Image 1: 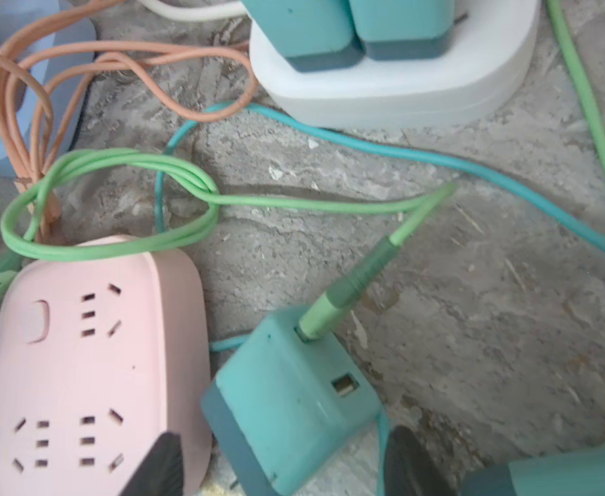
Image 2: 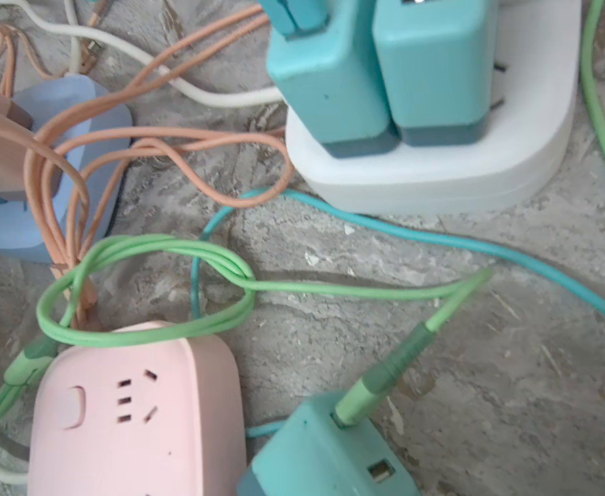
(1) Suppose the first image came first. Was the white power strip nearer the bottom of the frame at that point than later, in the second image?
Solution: no
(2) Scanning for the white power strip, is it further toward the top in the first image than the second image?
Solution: yes
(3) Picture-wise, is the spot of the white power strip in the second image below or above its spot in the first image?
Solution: below
